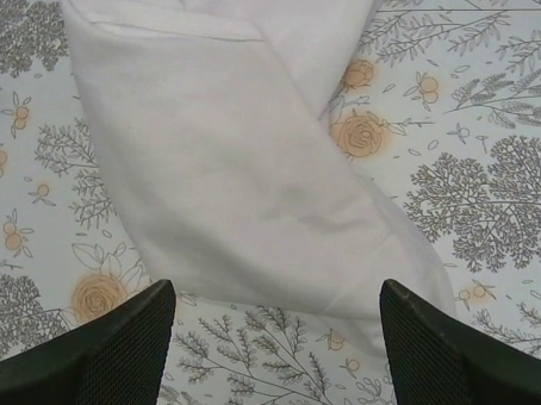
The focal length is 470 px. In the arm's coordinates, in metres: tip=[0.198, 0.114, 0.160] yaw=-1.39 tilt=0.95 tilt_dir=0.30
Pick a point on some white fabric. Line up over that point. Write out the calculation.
White fabric: pixel (212, 45)
Going straight down, the gripper lands at: (312, 277)
Gap right in the image ≈ -0.052 m
Gap up in the image ≈ 0.127 m
Image right, in the arm's axes = (cos(yaw), sin(yaw)) = (cos(-1.39), sin(-1.39)) = (0.180, -0.984)
Image up, in the arm's axes = (-sin(yaw), cos(yaw)) = (0.984, 0.180)
Move = gap right · image right + gap up · image up = -0.052 · (0.180, -0.984) + 0.127 · (0.984, 0.180) = (0.116, 0.074) m
Target = tip + move = (0.198, 0.114) + (0.116, 0.074) = (0.314, 0.188) m
Length of the move = √(0.116² + 0.074²) = 0.138 m
Lined up before the move (within 0.02 m)? 0.138 ≥ 0.02, so no
